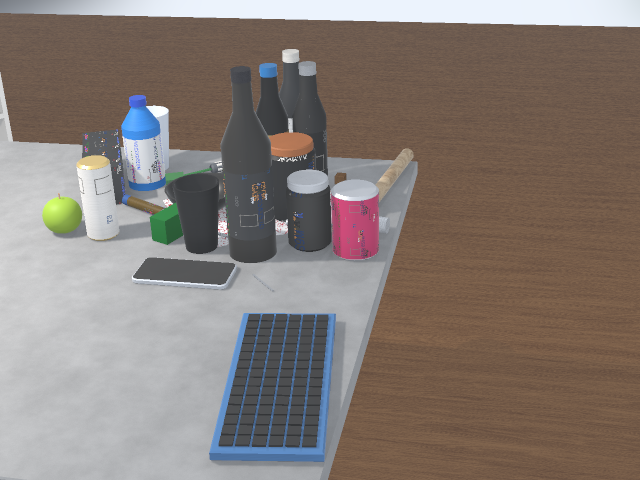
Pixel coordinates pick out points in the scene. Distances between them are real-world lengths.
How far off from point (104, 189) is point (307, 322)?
450mm

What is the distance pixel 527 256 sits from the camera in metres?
3.268

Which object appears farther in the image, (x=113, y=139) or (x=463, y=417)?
(x=463, y=417)

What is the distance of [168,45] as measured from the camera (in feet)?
18.794

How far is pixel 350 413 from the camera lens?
8.308 ft

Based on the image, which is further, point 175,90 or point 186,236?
point 175,90

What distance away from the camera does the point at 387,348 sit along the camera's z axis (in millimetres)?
2798

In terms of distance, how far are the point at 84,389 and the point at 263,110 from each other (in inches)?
25.29

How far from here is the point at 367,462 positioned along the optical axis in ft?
7.736

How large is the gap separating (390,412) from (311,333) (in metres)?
1.285

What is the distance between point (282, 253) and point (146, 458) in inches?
20.16

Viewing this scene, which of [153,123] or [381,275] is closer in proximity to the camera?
[381,275]

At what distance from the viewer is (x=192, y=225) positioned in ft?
5.002

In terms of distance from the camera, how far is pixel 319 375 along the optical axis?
3.988 ft

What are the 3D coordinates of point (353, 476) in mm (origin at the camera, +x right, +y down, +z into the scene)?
(80, 563, 2314)

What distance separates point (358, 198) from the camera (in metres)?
1.466

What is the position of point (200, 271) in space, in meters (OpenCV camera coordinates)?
(-0.182, 0.048, 1.485)
